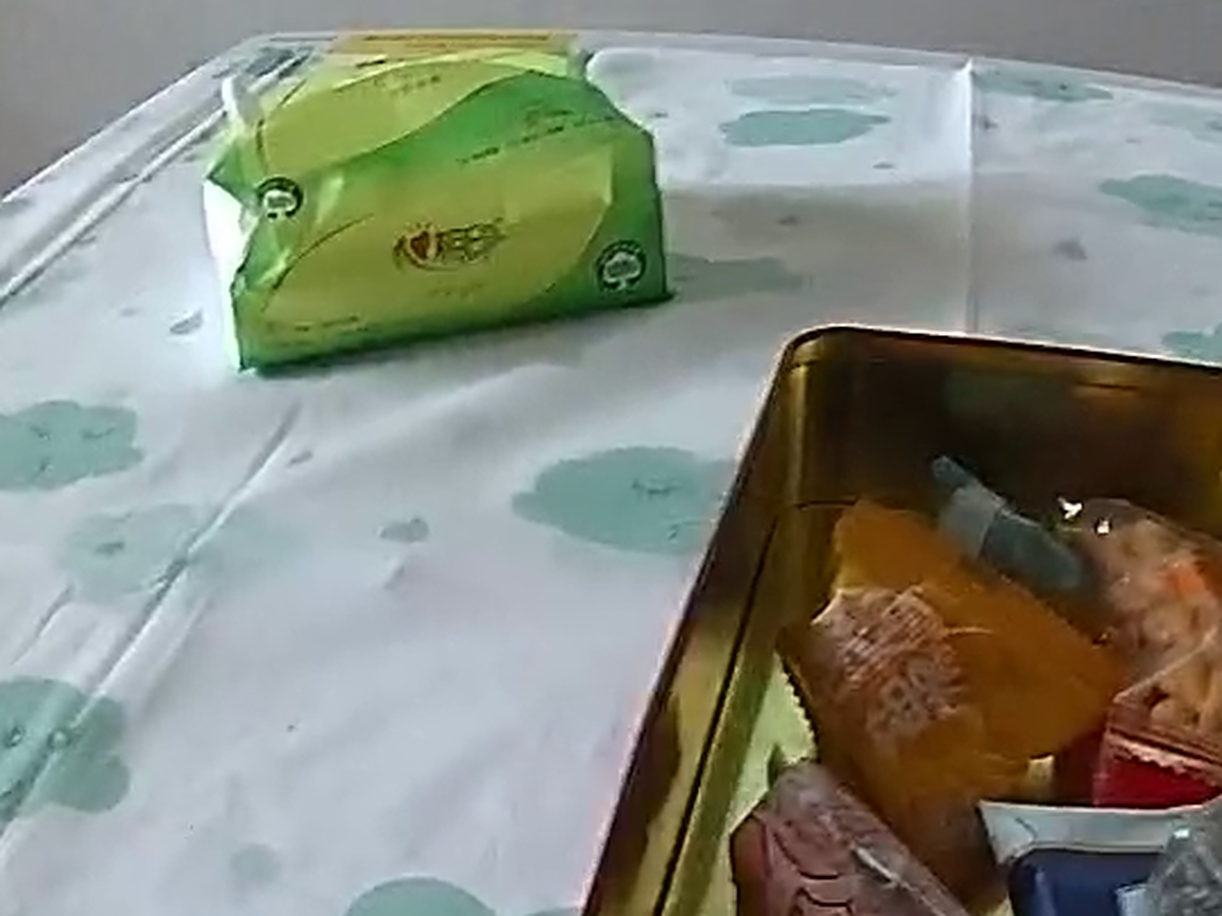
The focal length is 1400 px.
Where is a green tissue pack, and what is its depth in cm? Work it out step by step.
Pixel: (395, 184)
Edge pixels: (206, 219), (651, 144)
Span in pixels = √((651 - 206)² + (219 - 144)²) = 451 px
Actual span ≈ 13.5 cm
Depth = focal length · actual span / span in pixels = 1400 · 13.5 / 451 = 41.9 cm
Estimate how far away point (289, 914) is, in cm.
25.6
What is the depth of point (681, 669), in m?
0.228
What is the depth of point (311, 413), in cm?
39.0
